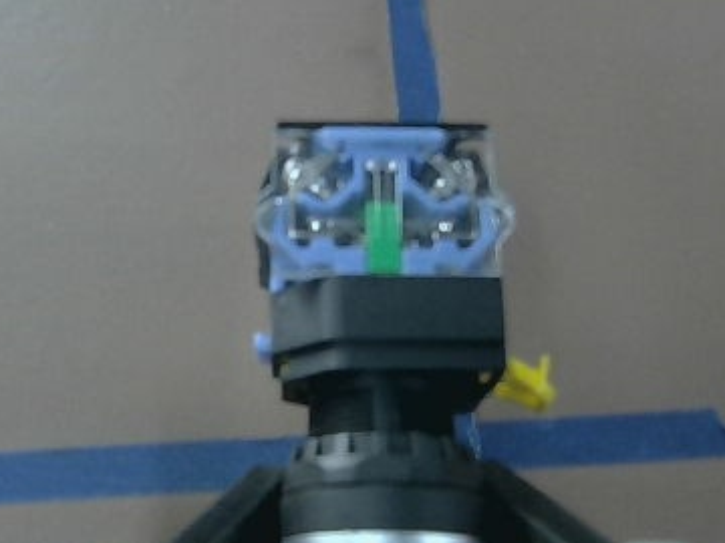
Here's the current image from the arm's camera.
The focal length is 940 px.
<question>From where this photo was taken, how far away is pixel 373,395?</question>
<answer>12.9 cm.</answer>
<question>From where this photo was taken, how far away is pixel 305,264?</question>
<answer>13.3 cm.</answer>
<question>From where this photo was taken, how far away is pixel 643,405?</question>
<answer>19.4 cm.</answer>
